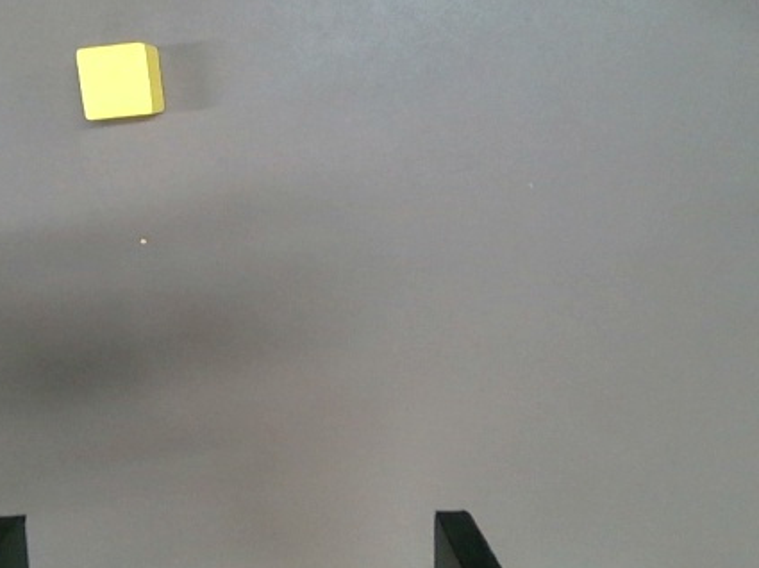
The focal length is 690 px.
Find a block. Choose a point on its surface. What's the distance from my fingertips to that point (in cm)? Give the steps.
Where the fingertips would meet: at (232, 525), depth: about 16.4 cm
Block: at (120, 75), depth: about 47.5 cm
Ahead = object depth - fingertip depth = 47.5 - 16.4 = 31.1 cm
Right of the fingertips: about -9.7 cm
Down from the fingertips: about -19.6 cm
Total distance = sqrt(ahead^2 + right^2 + down^2) = sqrt(31.1^2 + (-9.7)^2 + (-19.6)^2) = 38.0 cm
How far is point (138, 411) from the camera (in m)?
0.606
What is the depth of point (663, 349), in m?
0.571
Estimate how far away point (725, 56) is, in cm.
51.0
